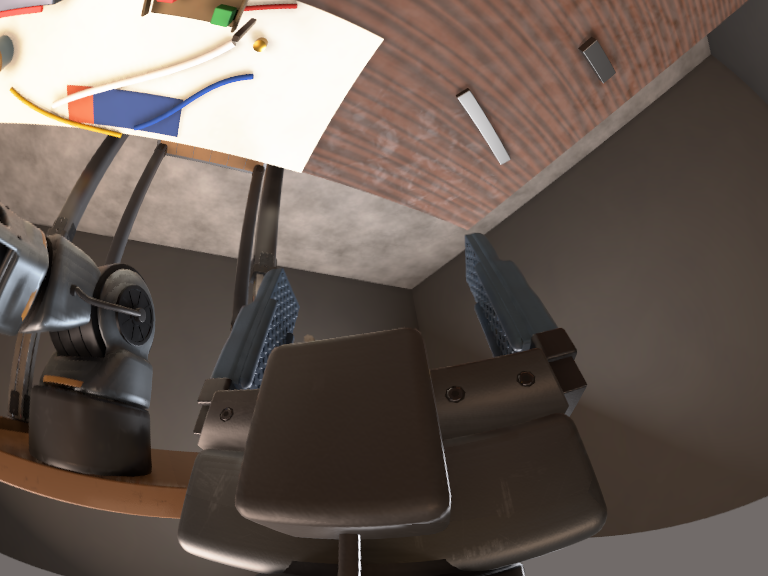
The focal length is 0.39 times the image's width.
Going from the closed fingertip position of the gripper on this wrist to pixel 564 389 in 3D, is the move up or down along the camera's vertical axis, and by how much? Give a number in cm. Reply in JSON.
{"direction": "down", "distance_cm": 3.6}

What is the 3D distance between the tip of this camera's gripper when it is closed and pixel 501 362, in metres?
0.10

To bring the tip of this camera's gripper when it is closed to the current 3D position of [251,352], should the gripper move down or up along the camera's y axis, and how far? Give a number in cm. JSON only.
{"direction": "down", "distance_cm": 3.3}

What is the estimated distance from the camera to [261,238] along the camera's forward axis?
0.66 meters

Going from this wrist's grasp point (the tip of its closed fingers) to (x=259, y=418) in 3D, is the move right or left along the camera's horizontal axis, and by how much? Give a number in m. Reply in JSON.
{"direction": "left", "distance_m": 0.017}

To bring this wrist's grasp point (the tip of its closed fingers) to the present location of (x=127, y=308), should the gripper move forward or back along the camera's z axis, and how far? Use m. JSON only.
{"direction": "forward", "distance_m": 0.066}

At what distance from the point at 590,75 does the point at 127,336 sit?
38.32 inches

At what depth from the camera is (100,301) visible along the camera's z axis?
0.631 ft

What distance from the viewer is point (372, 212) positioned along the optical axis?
77.11 inches

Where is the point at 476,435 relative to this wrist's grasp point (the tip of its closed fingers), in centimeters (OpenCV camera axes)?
(2.4, 3.9, -10.1)

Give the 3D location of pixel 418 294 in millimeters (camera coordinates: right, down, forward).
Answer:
(341, 64, 2968)

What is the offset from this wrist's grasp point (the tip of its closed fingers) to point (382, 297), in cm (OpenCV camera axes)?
(-1.0, 9.6, 264.7)

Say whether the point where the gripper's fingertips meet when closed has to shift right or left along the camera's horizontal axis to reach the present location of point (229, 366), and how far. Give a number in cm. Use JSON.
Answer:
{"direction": "left", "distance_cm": 5.3}

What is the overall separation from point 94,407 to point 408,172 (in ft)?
2.56

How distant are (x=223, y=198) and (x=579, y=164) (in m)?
2.34

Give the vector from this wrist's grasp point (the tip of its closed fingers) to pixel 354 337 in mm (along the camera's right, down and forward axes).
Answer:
(-2, 18, -101)

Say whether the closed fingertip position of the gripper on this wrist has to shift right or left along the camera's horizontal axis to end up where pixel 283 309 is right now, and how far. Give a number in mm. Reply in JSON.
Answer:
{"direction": "left", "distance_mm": 46}

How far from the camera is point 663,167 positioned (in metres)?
1.14

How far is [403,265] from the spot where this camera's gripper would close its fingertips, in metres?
2.49

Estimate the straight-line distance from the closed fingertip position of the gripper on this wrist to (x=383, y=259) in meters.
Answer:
2.35
